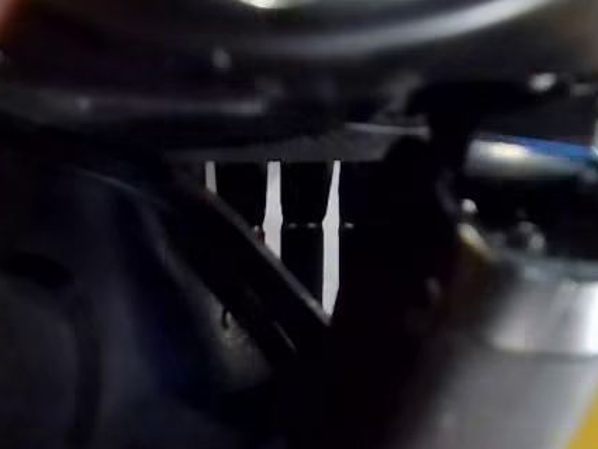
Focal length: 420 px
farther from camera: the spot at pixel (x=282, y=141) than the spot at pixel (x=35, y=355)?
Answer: no
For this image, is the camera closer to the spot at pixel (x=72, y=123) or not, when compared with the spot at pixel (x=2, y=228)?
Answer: yes
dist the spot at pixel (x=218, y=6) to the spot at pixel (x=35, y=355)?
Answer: 8.7 centimetres
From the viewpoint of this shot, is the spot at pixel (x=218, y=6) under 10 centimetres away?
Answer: yes
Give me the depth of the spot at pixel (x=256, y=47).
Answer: 4.8 centimetres
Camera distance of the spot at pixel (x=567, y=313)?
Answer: 4.4 centimetres
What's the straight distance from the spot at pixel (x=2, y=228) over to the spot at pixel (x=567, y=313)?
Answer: 10.2 centimetres
